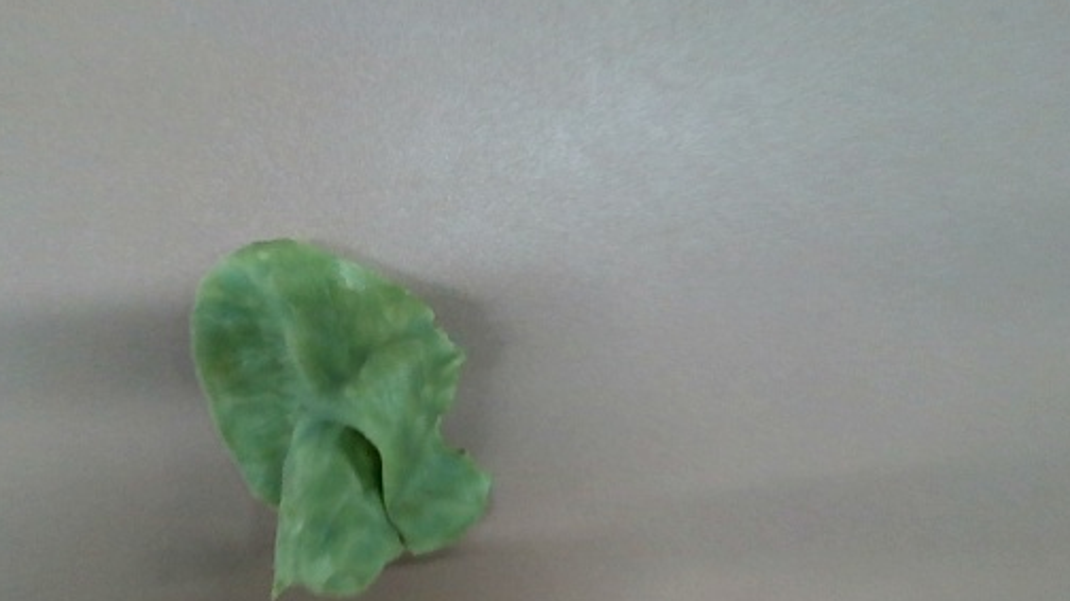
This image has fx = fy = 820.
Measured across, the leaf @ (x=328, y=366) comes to 3.1 inches.
